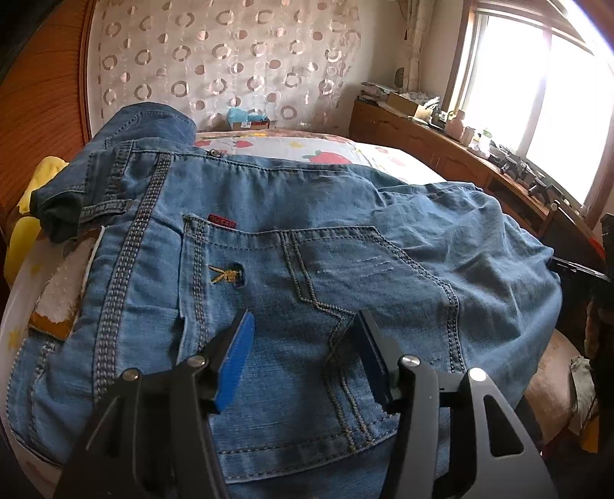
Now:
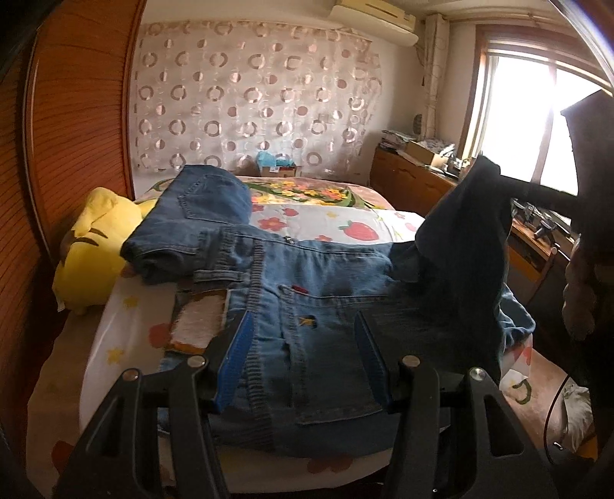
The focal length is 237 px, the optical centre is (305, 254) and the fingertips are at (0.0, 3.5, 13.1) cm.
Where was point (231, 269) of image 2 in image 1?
[118, 198]
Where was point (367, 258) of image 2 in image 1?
[337, 177]
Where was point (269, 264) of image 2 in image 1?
[176, 185]
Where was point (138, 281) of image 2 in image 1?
[47, 242]
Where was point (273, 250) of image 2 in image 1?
[185, 165]
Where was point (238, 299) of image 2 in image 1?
[112, 240]
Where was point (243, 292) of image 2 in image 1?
[124, 229]
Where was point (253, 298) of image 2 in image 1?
[134, 236]
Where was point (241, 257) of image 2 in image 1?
[137, 180]
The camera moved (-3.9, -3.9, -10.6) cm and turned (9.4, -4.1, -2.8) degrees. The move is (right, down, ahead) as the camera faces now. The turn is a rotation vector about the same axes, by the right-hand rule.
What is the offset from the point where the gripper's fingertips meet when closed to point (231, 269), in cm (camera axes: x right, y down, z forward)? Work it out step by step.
Same point in image 1: (118, 198)
Lens distortion: too large to triangulate
Depth by eye ≈ 24.1 cm
Right of the camera ≈ -7.8 cm
Down from the camera ≈ 1.5 cm
From the fingertips = (right, down, depth) - fingertips = (-7.8, 1.5, 24.1) - (0.0, 3.5, 13.1) = (-7.8, -2.0, 11.0) cm
Between the fingers? no
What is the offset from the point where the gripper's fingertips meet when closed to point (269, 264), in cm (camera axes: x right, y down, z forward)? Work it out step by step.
Same point in image 1: (176, 185)
Lens distortion: too large to triangulate
Depth by eye ≈ 26.1 cm
Right of the camera = (x - centre x) × depth / focal length = (269 - 305) × 26.1 / 237 = -4.0 cm
Down from the camera = (y - centre y) × depth / focal length = (264 - 254) × 26.1 / 237 = 1.1 cm
From the fingertips = (right, down, depth) - fingertips = (-4.0, 1.1, 26.1) - (0.0, 3.5, 13.1) = (-4.0, -2.4, 13.0) cm
Between the fingers? no
